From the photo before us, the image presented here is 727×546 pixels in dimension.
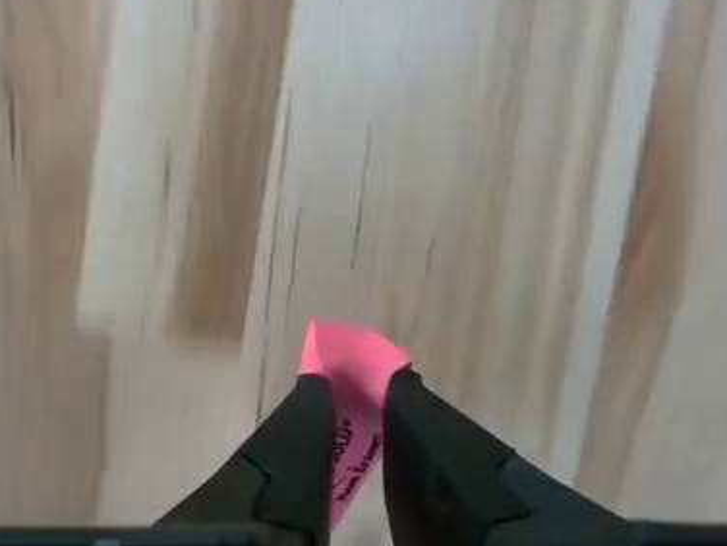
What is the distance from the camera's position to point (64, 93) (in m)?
0.150

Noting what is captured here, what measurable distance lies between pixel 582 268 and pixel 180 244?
3.87 inches

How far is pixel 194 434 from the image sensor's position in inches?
6.15

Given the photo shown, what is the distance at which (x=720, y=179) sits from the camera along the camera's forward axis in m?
0.155

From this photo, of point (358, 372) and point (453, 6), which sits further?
point (453, 6)

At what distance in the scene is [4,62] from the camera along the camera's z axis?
14.9 cm

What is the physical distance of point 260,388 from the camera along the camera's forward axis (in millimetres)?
156

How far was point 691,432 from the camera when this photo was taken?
0.159 metres

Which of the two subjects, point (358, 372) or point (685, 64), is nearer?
point (358, 372)

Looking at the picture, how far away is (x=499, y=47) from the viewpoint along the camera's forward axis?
0.500ft

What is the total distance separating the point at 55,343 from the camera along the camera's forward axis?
15.4 centimetres

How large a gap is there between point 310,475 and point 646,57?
5.22 inches

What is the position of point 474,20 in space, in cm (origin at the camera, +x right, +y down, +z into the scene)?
(2.5, -5.9, 15.2)

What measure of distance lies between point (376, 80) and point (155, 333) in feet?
0.271

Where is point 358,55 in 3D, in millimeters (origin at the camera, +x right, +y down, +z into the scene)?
(-2, -52, 152)

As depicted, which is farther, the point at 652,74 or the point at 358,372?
the point at 652,74

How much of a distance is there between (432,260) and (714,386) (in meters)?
0.075
